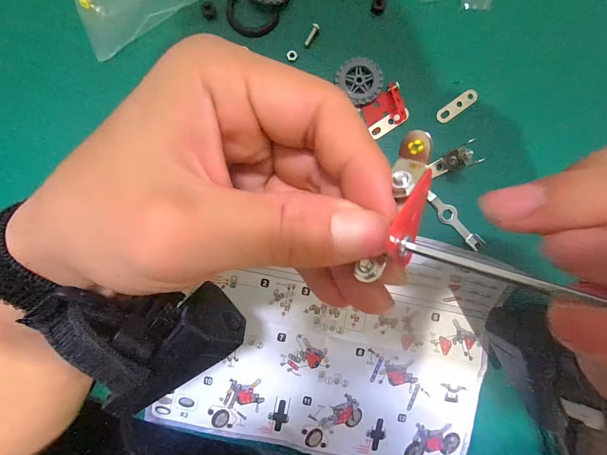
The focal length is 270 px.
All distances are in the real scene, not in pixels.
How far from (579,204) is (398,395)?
180 mm

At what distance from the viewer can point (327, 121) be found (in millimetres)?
81

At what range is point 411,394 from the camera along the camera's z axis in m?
0.194

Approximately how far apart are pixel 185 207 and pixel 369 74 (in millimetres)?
181

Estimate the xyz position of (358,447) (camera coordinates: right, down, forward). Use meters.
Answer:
(0.039, 0.157, 0.194)

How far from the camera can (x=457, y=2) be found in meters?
0.198

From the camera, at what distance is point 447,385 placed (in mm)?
195

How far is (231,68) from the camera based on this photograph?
0.078 meters

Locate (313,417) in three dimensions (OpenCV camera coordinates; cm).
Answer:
(0.7, 13.4, 19.1)

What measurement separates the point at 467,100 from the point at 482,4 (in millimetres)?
72

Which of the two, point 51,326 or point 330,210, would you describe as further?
point 51,326

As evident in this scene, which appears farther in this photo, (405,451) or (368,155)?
(405,451)

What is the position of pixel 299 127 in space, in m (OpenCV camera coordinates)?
(-0.001, -0.031, 0.084)

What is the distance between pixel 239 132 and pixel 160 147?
0.023 metres

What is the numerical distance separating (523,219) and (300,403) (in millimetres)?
184

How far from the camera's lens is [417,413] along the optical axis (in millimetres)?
194

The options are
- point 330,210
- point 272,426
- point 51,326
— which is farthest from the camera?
point 272,426

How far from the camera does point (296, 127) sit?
0.083m

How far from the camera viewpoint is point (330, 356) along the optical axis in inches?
7.63

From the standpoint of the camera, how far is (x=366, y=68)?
0.637 feet

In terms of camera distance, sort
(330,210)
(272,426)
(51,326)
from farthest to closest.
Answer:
(272,426)
(51,326)
(330,210)

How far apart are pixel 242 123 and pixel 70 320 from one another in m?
0.101

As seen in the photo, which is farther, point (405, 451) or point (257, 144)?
point (405, 451)
